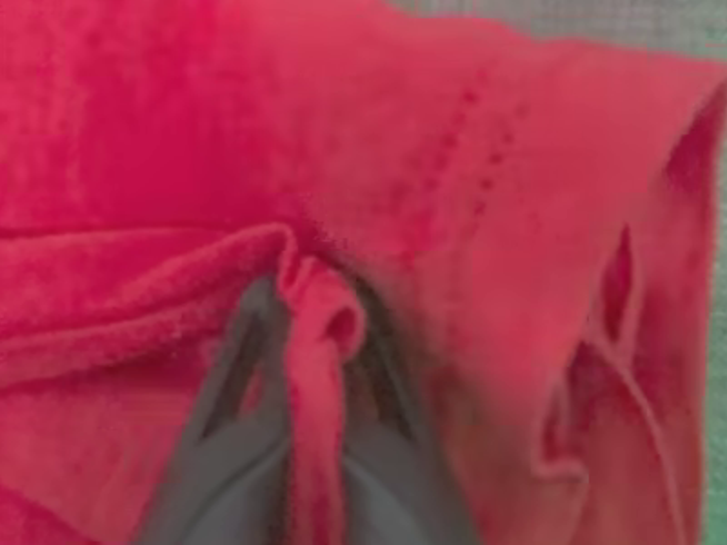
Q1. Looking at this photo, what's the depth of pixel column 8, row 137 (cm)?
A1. ~10.0 centimetres

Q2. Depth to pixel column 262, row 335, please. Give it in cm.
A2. ~8.7 centimetres

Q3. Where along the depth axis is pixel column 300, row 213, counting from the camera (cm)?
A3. ~9.3 centimetres

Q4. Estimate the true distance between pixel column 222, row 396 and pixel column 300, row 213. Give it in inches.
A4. ~0.9 inches

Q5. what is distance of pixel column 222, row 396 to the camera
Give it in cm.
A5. ~8.2 centimetres

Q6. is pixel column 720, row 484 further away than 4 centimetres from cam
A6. Yes

